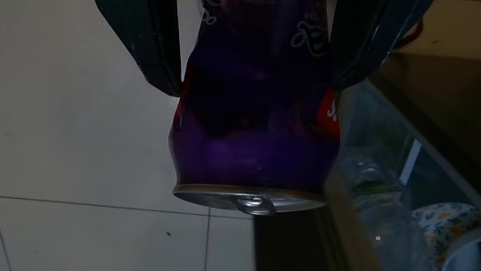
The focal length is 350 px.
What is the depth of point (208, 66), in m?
0.094
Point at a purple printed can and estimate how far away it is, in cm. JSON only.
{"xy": [256, 135], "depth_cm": 8.5}
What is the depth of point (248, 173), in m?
0.084
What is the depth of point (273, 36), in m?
0.092
